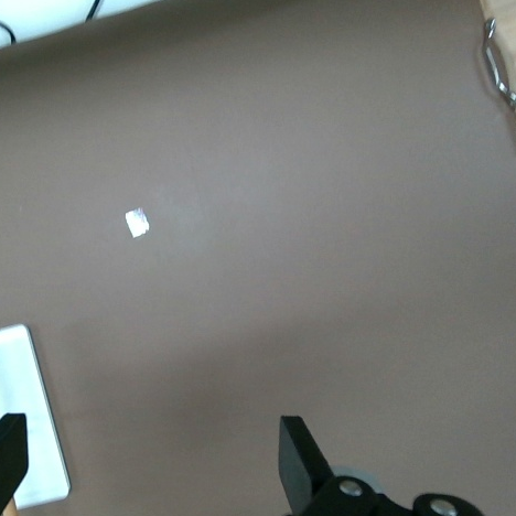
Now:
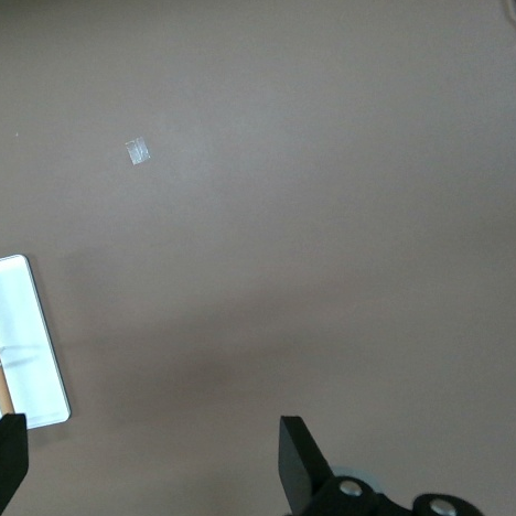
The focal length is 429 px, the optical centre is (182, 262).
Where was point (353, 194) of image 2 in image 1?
[350, 260]
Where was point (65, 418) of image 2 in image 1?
[65, 494]
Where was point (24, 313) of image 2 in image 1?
[25, 384]
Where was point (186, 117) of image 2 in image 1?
[184, 189]
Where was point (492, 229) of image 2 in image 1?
[491, 292]
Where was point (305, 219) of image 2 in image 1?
[304, 286]
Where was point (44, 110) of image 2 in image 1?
[47, 185]
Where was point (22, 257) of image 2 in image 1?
[24, 327]
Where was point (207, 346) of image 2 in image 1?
[210, 416]
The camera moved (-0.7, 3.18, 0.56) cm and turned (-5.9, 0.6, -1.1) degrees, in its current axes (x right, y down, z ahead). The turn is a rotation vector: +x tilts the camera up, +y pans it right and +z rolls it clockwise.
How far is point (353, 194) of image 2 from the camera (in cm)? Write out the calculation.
In image 1: (350, 260)
Lens distortion: small
Corrected for the turn = (350, 260) rotated by (5.9, -0.6, 1.1) degrees = (346, 219)
Shift in y = 219 - 194 = 25 px
Pixels from centre = 219 - 262 = -43 px
Depth = (focal length * move down - pixels from centre * move ahead) / shift = (429 * 3.18 - (-43) * 0.56) / 25 = (1364.22 - (-24.08)) / 25 = 1388.3 / 25 = 55.5 cm
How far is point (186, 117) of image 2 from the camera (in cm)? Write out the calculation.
In image 1: (184, 189)
Lens distortion: small
Corrected for the turn = (184, 189) rotated by (5.9, -0.6, 1.1) degrees = (181, 143)
Shift in y = 143 - 117 = 26 px
Pixels from centre = 143 - 262 = -119 px
Depth = (focal length * move down - pixels from centre * move ahead) / shift = (429 * 3.18 - (-119) * 0.56) / 26 = (1364.22 - (-66.64)) / 26 = 1430.86 / 26 = 55.0 cm
